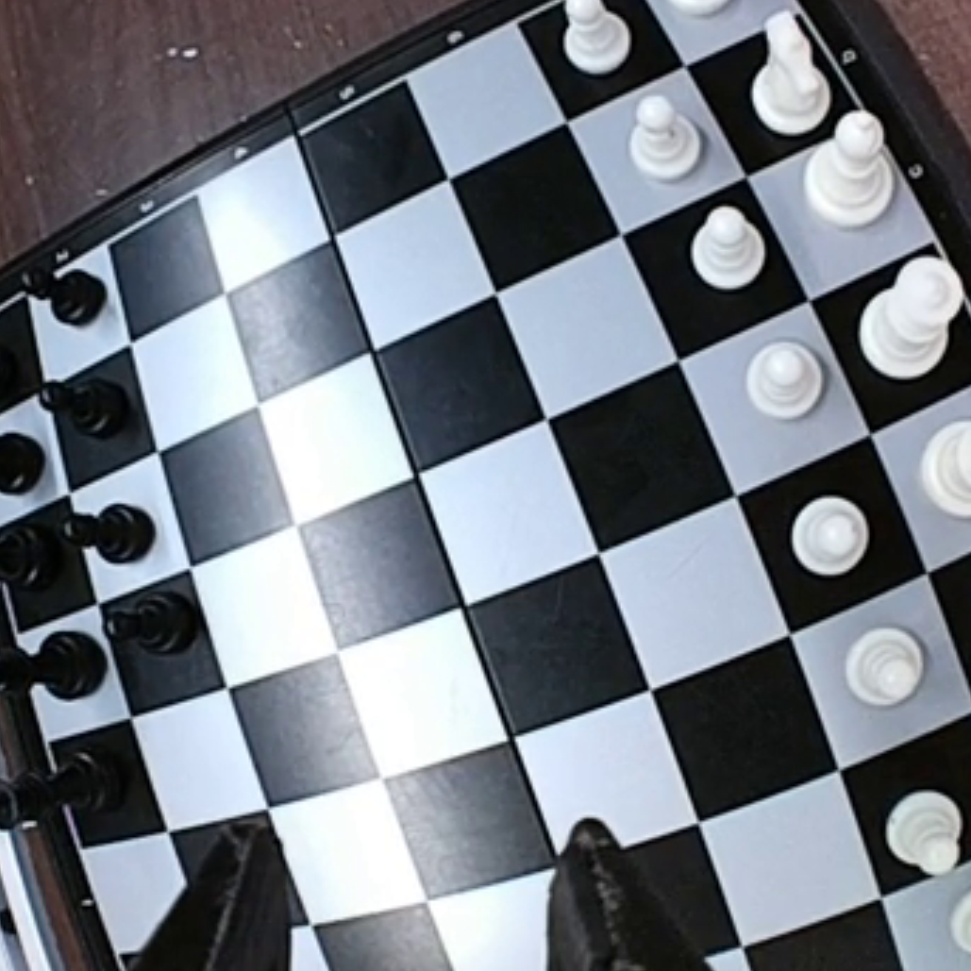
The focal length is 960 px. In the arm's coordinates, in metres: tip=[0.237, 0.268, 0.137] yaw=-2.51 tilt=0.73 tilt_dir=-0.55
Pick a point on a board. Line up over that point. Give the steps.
Board: at (462, 482)
Going straight down, the gripper lands at: (582, 725)
Error right in the picture ~ -0.025 m
Error up in the picture ~ 0.054 m
Picture right, in the arm's axes = (cos(yaw), sin(yaw)) = (cos(-2.51), sin(-2.51)) = (-0.807, -0.590)
Picture up, in the arm's axes = (-sin(yaw), cos(yaw)) = (0.590, -0.807)
Move = error right * picture right + error up * picture up = -0.025 * (-0.807, -0.590) + 0.054 * (0.590, -0.807) = (0.052, -0.029) m
Goal = tip + move = (0.237, 0.268) + (0.052, -0.029) = (0.289, 0.239) m
Distance to move = sqrt(0.052**2 + (-0.029)**2) = 0.060 m
Lined up already (within 0.02 m)? 0.060 >= 0.02, so no
